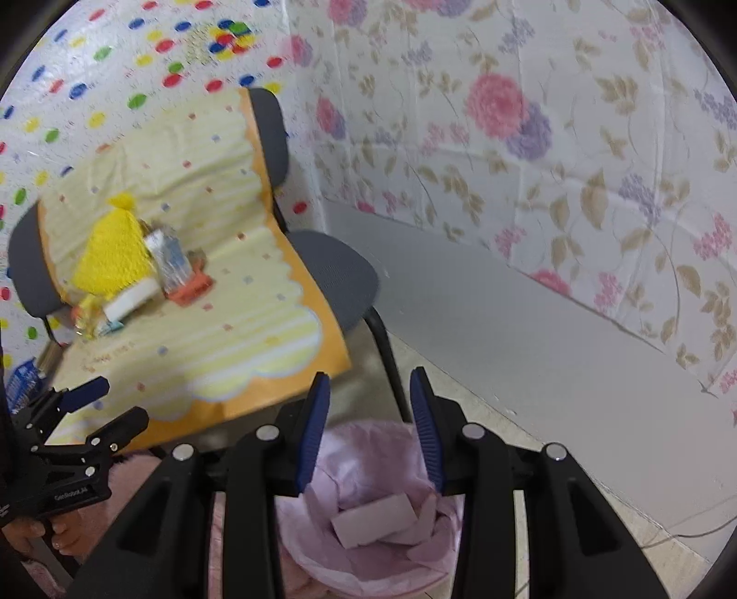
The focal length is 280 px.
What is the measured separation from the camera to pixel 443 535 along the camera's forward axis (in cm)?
27.8

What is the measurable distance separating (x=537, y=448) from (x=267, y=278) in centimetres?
70.3

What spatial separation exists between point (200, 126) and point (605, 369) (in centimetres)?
88.8

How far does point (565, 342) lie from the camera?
1.349ft

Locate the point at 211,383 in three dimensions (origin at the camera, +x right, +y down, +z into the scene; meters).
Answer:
(-0.168, 0.077, 0.265)

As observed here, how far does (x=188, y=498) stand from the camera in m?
0.048

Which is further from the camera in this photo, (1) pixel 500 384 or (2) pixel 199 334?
(1) pixel 500 384

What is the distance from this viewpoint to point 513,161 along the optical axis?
1.133 feet

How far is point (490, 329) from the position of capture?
562 mm

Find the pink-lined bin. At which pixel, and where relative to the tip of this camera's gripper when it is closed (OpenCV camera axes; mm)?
(369,521), offset (1, 280, 213)

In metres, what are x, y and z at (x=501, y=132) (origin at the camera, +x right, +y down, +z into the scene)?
(0.202, -0.270, 0.332)

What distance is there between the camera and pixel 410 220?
606mm

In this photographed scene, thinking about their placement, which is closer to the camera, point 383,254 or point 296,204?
point 383,254

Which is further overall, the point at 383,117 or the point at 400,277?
the point at 400,277

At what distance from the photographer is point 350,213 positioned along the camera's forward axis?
0.787m

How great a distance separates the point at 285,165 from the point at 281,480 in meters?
0.588

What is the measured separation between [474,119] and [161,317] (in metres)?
0.584

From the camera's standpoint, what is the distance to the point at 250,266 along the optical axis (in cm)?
45.0
